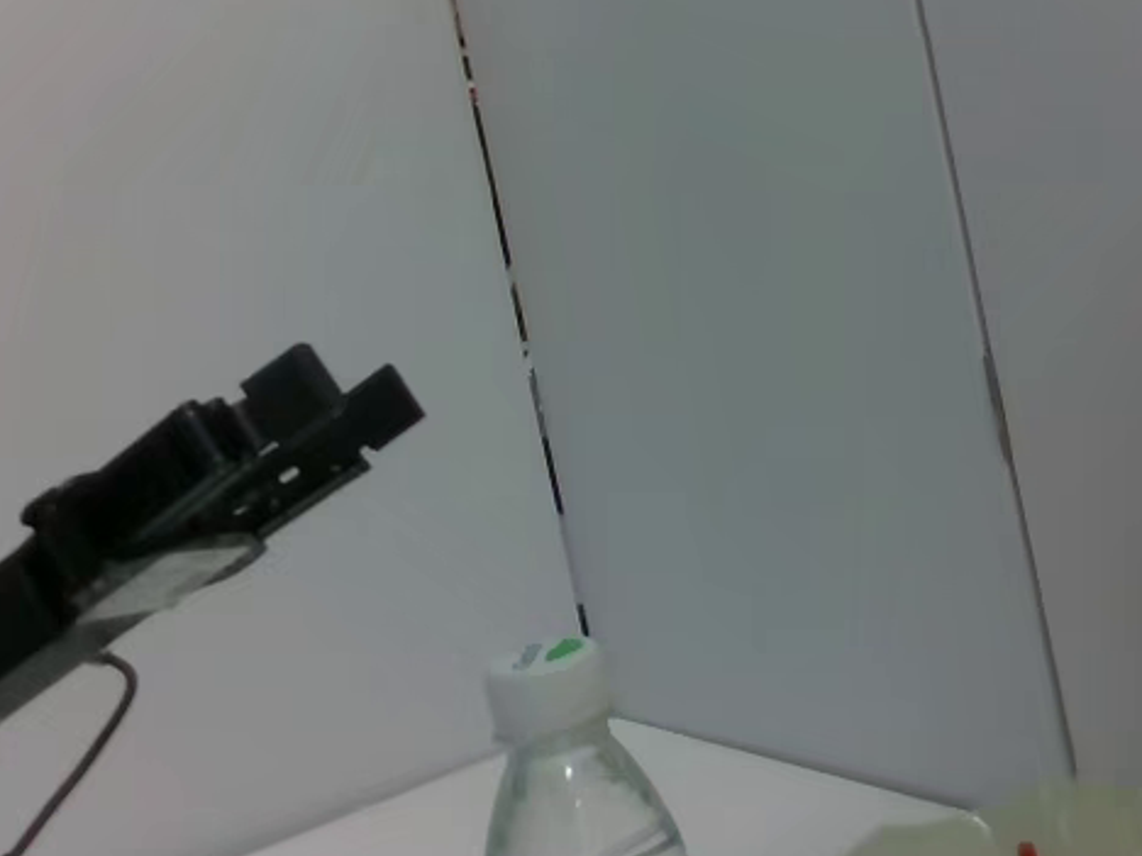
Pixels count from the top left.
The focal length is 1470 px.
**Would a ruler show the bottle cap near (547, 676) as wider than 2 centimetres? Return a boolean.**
True

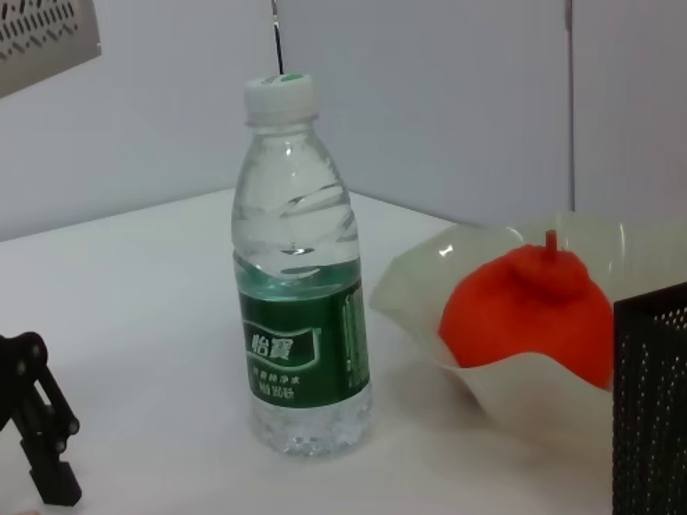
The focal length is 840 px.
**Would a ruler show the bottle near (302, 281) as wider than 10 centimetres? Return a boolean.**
False

